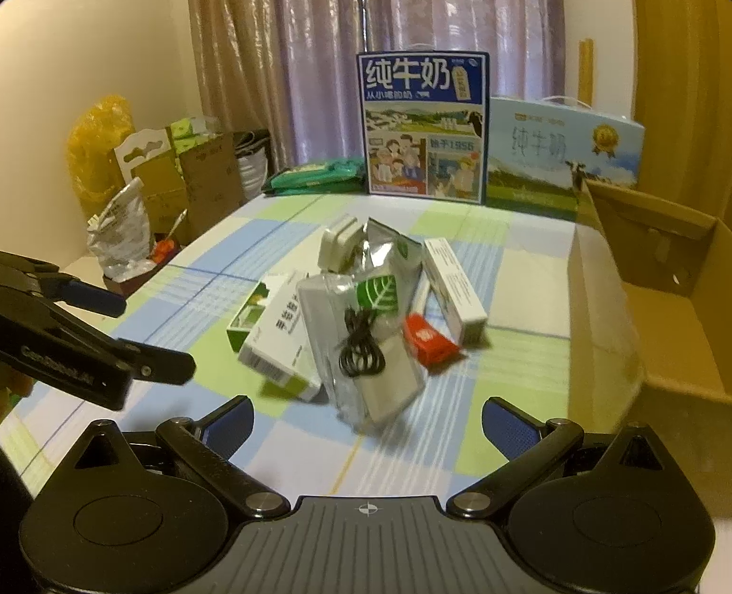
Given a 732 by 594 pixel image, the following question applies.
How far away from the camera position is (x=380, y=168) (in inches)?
24.76

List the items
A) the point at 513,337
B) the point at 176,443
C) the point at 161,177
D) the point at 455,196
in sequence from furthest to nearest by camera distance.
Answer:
the point at 161,177 → the point at 455,196 → the point at 513,337 → the point at 176,443

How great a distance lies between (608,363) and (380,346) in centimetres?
15.2

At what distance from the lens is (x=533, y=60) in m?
1.051

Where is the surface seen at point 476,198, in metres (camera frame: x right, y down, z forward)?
(0.196, -0.177, 0.596)

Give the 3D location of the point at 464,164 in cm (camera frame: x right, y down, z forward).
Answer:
(17.0, -23.0, 57.0)

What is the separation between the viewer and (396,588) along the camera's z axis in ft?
0.120

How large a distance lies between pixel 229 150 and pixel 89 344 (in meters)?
1.444

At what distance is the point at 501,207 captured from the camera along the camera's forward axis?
0.584 m

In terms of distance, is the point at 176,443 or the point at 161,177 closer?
the point at 176,443

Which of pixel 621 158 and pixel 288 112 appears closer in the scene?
pixel 621 158

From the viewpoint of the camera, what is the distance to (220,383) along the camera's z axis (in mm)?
309

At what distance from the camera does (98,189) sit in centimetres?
119.3

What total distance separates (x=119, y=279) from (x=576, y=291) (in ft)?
3.903

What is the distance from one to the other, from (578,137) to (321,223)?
1.490 feet

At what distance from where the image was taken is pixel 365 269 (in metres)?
0.378

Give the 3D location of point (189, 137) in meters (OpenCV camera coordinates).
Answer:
(-0.741, -0.684, 1.261)

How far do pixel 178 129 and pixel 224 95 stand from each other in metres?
0.524

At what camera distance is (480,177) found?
57.2 cm

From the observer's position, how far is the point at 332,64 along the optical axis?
1341 millimetres

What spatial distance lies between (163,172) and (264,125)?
2.294 feet

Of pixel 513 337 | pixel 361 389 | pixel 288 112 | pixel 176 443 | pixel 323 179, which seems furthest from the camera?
pixel 288 112

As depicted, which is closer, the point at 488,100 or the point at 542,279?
the point at 542,279
